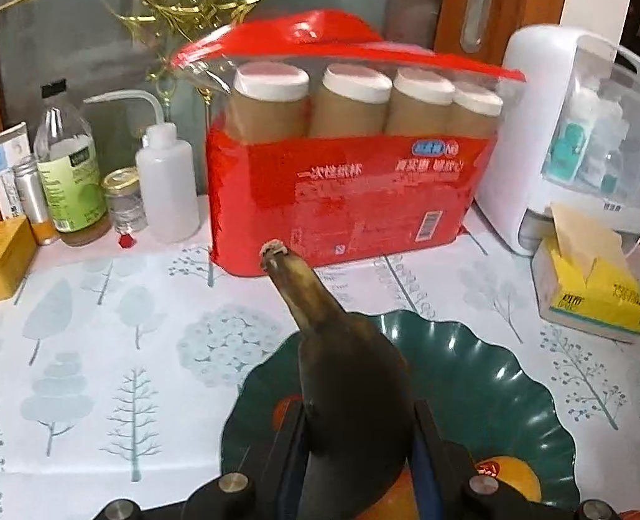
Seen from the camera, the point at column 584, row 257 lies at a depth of 32.0 centimeters.
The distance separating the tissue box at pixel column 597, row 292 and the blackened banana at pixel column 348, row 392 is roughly 34.3 centimeters.
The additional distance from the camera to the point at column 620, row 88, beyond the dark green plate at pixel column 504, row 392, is 8.5 centimeters.
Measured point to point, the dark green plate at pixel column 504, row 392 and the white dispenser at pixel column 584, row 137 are 33.1 centimeters apart.
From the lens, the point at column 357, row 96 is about 27.5 centimeters away.
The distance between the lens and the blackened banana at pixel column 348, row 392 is 9.5 centimeters.
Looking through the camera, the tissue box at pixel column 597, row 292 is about 30.9 centimeters away.
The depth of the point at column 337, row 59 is 27.0 centimeters.
